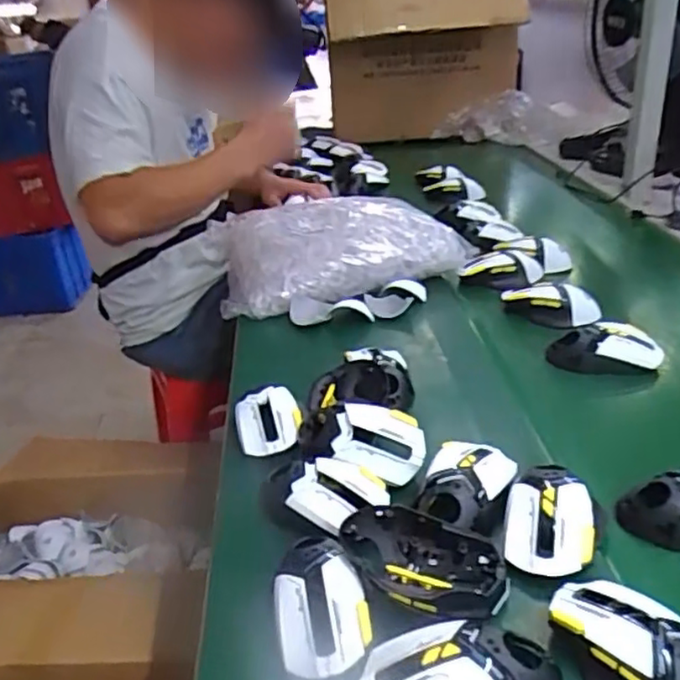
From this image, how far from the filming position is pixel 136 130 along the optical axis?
1.085m

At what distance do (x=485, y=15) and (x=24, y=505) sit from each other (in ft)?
4.755

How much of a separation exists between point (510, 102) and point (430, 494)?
1384 mm

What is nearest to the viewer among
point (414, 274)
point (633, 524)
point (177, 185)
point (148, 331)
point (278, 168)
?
point (633, 524)

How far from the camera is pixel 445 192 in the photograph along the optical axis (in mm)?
1313

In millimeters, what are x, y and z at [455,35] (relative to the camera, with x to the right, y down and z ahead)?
(293, -771, 1652)

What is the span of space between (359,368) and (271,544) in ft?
0.720

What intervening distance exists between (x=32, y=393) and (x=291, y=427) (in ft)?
6.632

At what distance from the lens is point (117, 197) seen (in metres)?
1.015

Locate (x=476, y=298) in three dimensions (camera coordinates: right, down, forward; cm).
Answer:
(19.7, -6.0, 94.2)

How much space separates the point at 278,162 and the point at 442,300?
31.20 inches

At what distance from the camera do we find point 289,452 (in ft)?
1.971

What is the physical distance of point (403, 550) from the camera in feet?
1.600

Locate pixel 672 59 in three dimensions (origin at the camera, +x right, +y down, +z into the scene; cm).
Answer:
(57.6, -48.7, 113.2)

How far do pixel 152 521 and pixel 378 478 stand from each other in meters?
0.676

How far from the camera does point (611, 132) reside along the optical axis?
1.475 metres

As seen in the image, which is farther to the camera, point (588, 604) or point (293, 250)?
point (293, 250)

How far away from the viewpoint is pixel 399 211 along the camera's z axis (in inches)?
39.53

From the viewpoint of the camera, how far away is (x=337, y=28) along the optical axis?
185.4 centimetres

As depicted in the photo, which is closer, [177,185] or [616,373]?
[616,373]

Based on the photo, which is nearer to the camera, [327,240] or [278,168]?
[327,240]

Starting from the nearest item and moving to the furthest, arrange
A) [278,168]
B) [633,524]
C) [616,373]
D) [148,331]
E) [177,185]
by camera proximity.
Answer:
[633,524] → [616,373] → [177,185] → [148,331] → [278,168]

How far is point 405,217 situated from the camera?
0.968 meters
